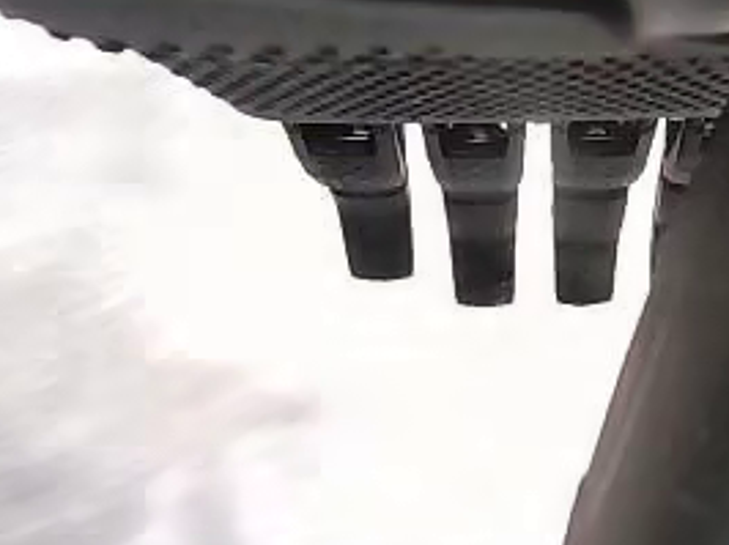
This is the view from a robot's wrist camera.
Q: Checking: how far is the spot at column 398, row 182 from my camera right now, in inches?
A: 5.9 inches
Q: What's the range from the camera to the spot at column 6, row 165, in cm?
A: 75.7 centimetres
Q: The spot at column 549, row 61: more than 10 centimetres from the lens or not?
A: No
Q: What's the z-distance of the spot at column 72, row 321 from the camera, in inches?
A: 25.6 inches
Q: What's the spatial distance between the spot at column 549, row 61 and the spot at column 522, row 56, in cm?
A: 1.1 centimetres
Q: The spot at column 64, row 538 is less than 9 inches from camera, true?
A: No
